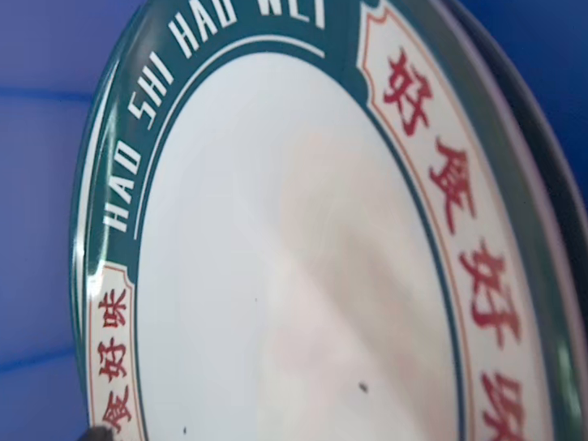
the surface at (x=248, y=53) distance to camera = 12.8 cm
the surface at (x=219, y=389) distance to camera = 15.1 cm
the surface at (x=348, y=87) distance to camera = 10.1 cm
the surface at (x=18, y=195) distance to camera = 19.8 cm
the surface at (x=514, y=281) distance to camera = 6.8 cm
the surface at (x=156, y=382) distance to camera = 17.5 cm
the surface at (x=259, y=188) camera depth = 13.1 cm
d(the surface at (x=248, y=53), the surface at (x=219, y=389)) = 8.3 cm
